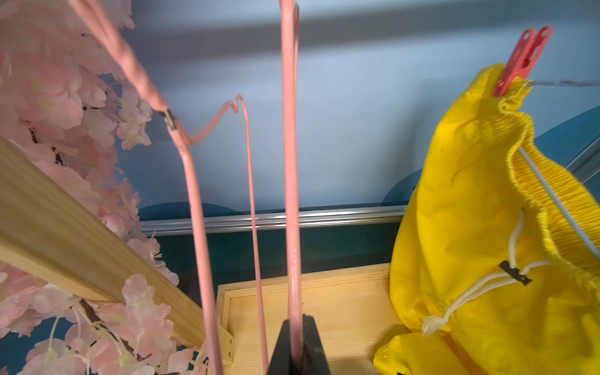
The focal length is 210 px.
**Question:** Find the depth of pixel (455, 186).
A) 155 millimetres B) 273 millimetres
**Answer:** B

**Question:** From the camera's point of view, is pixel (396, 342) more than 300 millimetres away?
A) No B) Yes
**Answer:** B

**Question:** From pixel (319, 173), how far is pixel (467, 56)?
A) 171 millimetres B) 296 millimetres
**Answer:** B

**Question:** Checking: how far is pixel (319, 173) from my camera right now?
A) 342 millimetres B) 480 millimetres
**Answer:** B

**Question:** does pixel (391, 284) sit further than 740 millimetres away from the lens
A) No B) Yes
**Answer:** A

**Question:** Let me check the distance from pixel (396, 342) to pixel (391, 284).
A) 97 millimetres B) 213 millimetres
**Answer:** A

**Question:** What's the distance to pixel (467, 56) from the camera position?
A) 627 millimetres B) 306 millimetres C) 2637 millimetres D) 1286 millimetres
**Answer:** B

